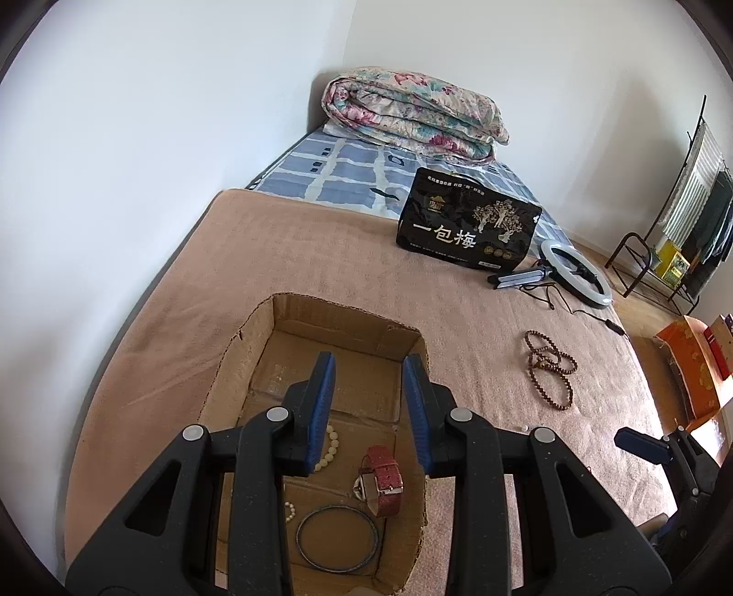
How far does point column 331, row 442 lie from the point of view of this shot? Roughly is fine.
24 cm
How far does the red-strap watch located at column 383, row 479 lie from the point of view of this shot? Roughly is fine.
18 cm
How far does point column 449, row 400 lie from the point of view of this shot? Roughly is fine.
9 cm
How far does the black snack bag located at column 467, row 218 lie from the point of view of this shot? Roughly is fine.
44 cm
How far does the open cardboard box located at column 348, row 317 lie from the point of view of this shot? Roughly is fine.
29 cm
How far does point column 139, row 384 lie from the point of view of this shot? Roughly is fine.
22 cm
